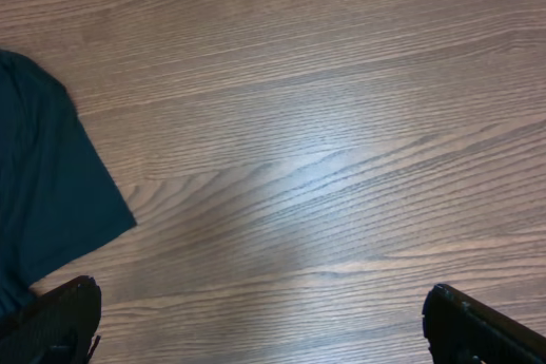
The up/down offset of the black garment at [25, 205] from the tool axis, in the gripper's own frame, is 0.12 meters down.
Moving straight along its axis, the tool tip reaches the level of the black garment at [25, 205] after 0.24 meters.
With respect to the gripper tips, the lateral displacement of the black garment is 0.26 meters left.
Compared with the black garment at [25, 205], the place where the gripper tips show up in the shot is lower.
